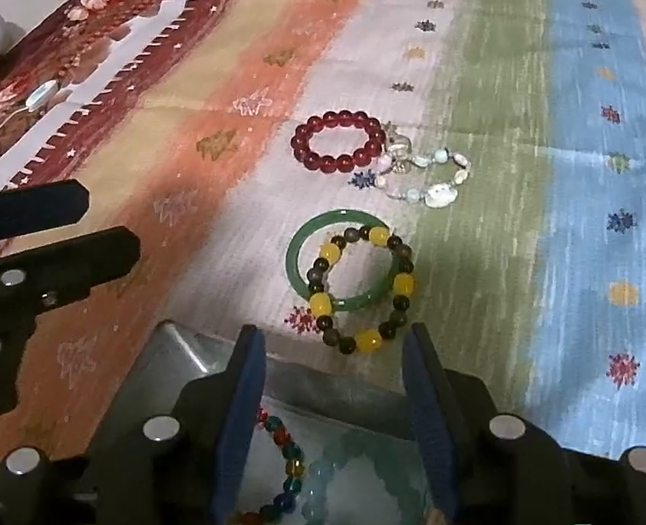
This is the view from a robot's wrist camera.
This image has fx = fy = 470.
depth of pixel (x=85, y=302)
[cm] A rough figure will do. Around 31 cm.
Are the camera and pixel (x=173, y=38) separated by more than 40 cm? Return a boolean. true
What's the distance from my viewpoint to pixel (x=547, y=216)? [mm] About 296 mm from the camera.
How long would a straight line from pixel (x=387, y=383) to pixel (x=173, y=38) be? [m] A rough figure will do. roughly 0.51 m
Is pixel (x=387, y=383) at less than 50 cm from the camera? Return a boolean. true
